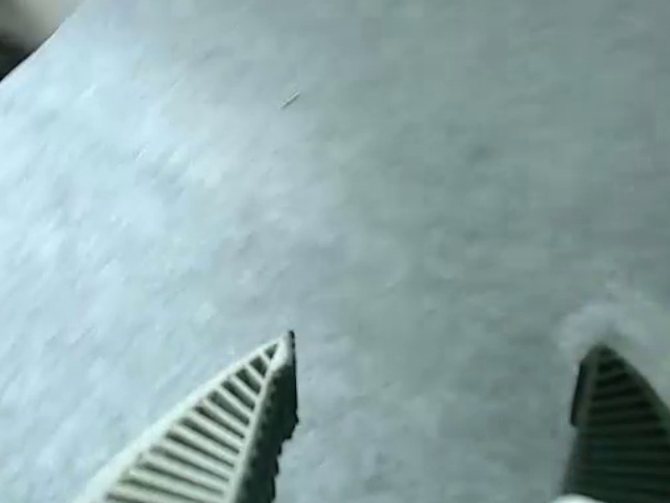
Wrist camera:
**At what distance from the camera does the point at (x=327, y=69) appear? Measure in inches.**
13.6

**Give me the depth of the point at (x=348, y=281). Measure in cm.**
31.5

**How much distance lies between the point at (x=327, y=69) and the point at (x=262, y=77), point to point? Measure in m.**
0.038

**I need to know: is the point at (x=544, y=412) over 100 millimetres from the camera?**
yes

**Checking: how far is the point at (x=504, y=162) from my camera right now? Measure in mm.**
329

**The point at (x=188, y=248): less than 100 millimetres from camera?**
no

